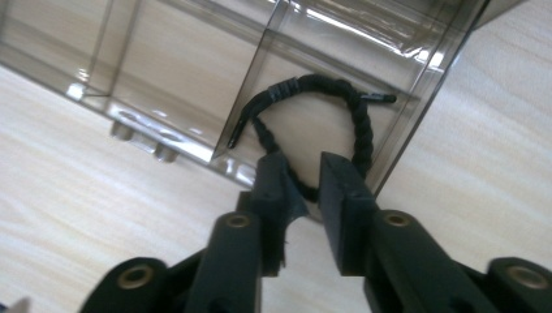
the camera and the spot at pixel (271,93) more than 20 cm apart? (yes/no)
no
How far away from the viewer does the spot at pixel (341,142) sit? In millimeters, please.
Roughly 146 mm from the viewpoint.
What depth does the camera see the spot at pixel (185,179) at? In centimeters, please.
Around 15.7 cm.
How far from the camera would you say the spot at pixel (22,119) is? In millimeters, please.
The depth is 163 mm.
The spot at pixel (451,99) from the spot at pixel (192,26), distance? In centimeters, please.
The distance is about 13.5 cm.
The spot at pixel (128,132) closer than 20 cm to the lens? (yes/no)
yes
